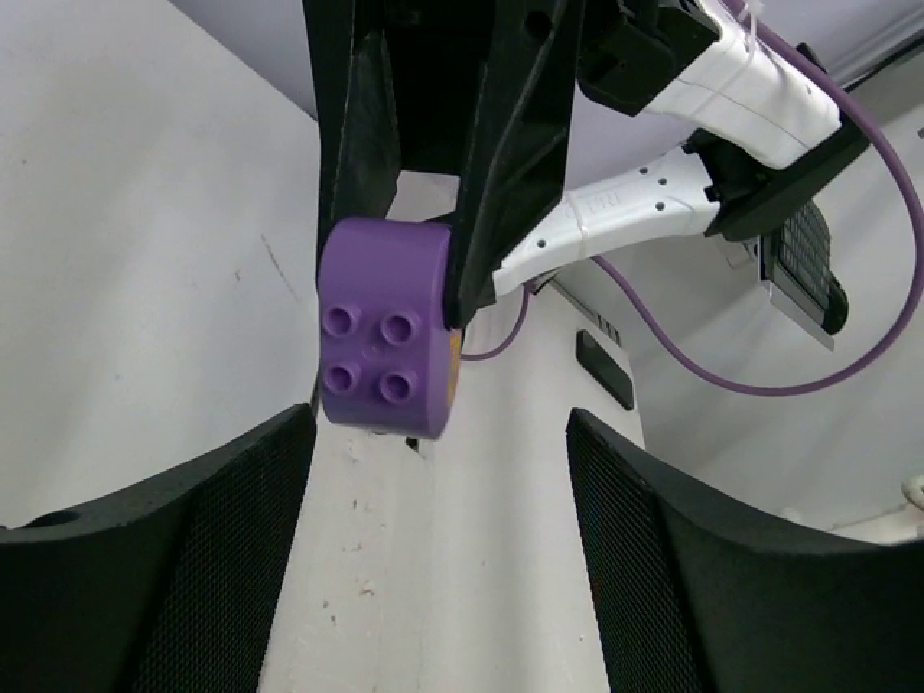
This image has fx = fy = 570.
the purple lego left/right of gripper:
left
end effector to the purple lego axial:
12 mm
